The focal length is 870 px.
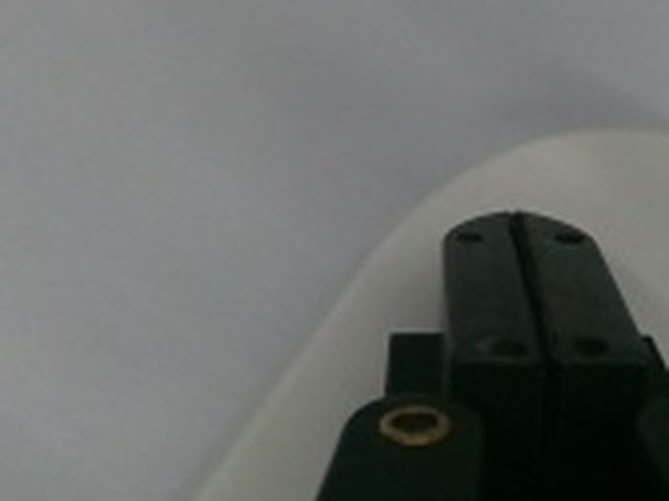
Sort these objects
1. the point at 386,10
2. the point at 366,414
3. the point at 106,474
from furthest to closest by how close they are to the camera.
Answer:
the point at 386,10 > the point at 106,474 > the point at 366,414

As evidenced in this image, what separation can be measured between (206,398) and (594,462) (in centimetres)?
7.4

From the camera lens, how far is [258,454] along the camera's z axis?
119 millimetres

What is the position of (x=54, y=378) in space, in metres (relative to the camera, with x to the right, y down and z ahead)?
(-0.041, 0.019, 0.133)

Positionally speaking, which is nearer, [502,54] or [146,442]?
[146,442]

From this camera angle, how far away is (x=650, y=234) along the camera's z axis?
110mm

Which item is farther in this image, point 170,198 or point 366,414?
point 170,198

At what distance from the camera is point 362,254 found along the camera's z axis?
144 millimetres

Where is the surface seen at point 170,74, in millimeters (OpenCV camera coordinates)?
(-27, -29, 145)

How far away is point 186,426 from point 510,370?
7.3 cm

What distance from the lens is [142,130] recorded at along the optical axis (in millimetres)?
143

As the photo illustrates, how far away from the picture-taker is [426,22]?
154mm

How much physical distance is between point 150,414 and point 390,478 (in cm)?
7.6

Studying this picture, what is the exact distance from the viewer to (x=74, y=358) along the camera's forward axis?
0.441 ft

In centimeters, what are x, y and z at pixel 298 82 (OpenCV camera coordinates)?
(-0.6, -2.9, 14.8)

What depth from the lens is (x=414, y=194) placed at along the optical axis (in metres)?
0.147

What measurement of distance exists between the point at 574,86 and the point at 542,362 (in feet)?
0.305

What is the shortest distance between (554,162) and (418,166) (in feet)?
0.134

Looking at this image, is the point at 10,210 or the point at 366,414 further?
the point at 10,210

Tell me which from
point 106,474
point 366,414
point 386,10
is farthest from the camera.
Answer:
point 386,10

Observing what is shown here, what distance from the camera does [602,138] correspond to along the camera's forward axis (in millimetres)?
111

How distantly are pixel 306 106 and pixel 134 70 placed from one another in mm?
28

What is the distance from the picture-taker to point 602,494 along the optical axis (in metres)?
0.075
